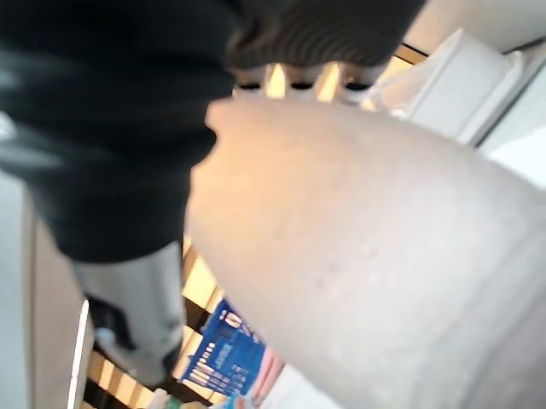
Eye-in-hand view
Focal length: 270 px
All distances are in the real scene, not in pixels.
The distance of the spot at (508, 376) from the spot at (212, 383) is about 84.3 centimetres.
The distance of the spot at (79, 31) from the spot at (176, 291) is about 6.0 centimetres.
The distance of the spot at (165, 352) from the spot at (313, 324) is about 4.7 centimetres.
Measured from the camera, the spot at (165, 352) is 8.3 centimetres away.
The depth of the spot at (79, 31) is 4.0 centimetres.
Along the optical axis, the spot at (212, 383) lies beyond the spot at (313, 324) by 68.7 centimetres.
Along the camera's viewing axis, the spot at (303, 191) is 7.4 centimetres out.
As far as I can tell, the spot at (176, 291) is 7.5 centimetres from the camera.
